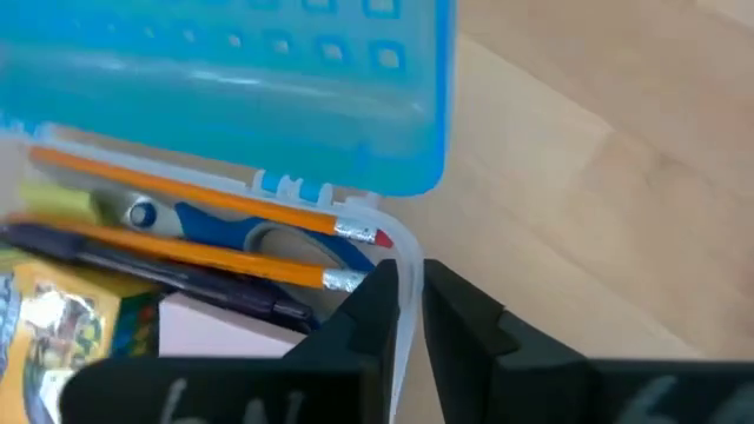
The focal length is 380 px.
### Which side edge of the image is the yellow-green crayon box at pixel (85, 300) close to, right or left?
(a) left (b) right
(a)

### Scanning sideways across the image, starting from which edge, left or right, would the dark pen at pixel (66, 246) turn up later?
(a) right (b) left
(a)

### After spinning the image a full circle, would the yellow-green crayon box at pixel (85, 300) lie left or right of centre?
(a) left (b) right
(a)

